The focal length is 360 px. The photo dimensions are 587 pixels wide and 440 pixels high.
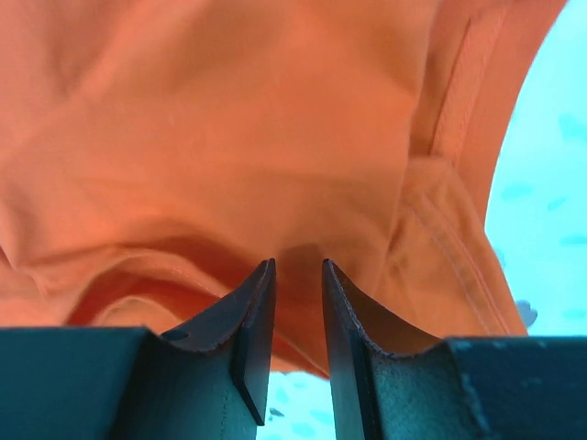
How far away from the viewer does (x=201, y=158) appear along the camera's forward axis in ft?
0.473

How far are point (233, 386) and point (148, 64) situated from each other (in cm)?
11.4

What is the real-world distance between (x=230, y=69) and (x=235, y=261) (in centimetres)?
7.9

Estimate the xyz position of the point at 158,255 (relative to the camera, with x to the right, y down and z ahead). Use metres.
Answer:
(-0.062, 0.013, 0.157)

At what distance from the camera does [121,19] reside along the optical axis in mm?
127

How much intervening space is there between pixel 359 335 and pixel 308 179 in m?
0.079

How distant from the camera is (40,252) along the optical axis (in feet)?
0.510

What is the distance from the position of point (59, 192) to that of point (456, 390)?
16.6 centimetres

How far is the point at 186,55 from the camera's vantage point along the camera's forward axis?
0.125 metres

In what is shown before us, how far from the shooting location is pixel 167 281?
16.7 centimetres

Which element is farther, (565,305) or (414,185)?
(565,305)

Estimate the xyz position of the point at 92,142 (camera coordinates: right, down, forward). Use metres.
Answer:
(-0.082, -0.033, 0.141)

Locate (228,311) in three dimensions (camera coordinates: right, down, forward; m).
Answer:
(-0.018, 0.022, 0.092)

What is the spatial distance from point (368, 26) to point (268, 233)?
8.6 centimetres

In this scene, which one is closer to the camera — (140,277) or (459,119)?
(459,119)

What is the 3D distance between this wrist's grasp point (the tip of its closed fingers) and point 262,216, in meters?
0.026

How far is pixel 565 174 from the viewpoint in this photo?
149 mm

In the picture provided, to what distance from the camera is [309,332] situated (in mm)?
171

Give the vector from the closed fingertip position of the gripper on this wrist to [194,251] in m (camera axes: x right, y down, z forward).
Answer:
(-0.045, -0.006, 0.010)

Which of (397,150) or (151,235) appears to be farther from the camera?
(151,235)

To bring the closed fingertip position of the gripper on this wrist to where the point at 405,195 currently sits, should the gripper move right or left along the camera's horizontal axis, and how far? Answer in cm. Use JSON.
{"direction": "right", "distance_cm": 4.2}

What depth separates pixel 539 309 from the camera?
17.6 centimetres

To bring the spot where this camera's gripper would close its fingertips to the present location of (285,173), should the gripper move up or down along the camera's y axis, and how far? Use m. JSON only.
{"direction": "up", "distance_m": 0.038}

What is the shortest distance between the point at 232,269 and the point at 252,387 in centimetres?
8.0

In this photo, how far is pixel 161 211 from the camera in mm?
154
